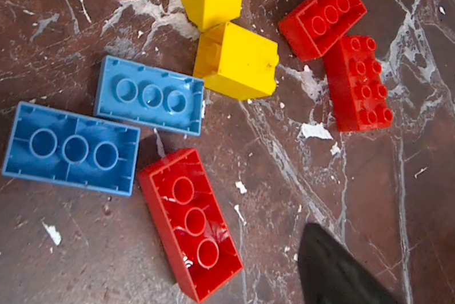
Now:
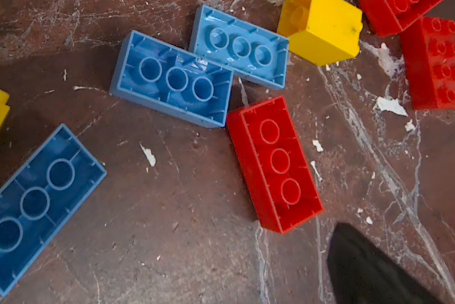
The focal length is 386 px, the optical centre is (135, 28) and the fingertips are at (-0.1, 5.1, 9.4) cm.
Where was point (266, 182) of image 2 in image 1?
[180, 248]
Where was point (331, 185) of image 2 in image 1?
[256, 228]
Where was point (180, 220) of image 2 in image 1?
[91, 300]
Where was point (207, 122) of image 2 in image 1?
[111, 192]
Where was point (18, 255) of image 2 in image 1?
out of view
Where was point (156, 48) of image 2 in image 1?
[52, 115]
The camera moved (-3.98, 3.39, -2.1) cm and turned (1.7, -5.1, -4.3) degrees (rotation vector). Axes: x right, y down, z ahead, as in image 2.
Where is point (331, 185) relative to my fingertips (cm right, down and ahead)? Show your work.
Match in image 1: (256, 228)
Lens distortion: small
With the camera's turn undone = (256, 228) rotated by (-1.7, 5.1, 4.3) degrees = (281, 260)
Parallax in y = 260 - 185 = 75 px
Pixels from centre = 260 - 28 = 232 px
Depth = (focal length · move down - pixels from centre · move ahead) / parallax = (386 · 3.39 - 232 · (-2.1)) / 75 = (1308.54 - (-487.2)) / 75 = 1795.74 / 75 = 23.9 cm
Right of the camera ≈ 12.1 cm
Down from the camera ≈ 9.1 cm
Offset = (right, down, depth) - fingertips = (12.1, 9.1, 23.9) - (-0.1, 5.1, 9.4) = (12.2, 4.0, 14.5) cm
Between the fingers? no
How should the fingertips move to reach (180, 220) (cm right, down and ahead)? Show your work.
Match in image 1: (91, 300)
Lens distortion: small
With the camera's turn undone = (91, 300) rotated by (-1.7, 5.1, 4.3) degrees = (104, 312)
Parallax in y = 312 - 220 = 92 px
Pixels from centre = 312 - 28 = 284 px
Depth = (focal length · move down - pixels from centre · move ahead) / parallax = (386 · 3.39 - 284 · (-2.1)) / 92 = (1308.54 - (-596.4)) / 92 = 1904.94 / 92 = 20.7 cm
Right of the camera ≈ 2.4 cm
Down from the camera ≈ 9.7 cm
Offset = (right, down, depth) - fingertips = (2.4, 9.7, 20.7) - (-0.1, 5.1, 9.4) = (2.5, 4.6, 11.3) cm
Between the fingers? no
